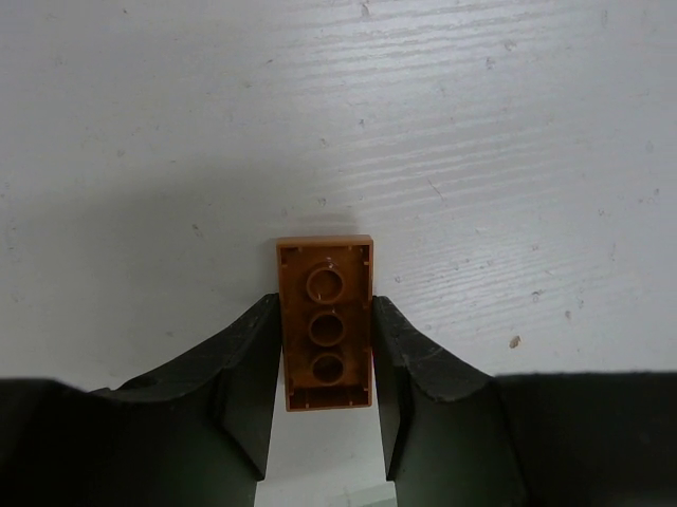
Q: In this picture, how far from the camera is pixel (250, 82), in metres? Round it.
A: 0.13 metres
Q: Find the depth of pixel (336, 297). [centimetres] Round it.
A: 14 centimetres
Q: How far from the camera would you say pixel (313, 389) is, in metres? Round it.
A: 0.15 metres
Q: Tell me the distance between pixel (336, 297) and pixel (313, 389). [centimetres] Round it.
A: 4 centimetres
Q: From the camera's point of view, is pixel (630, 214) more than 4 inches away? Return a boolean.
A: true
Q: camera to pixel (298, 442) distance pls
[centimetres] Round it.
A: 17 centimetres
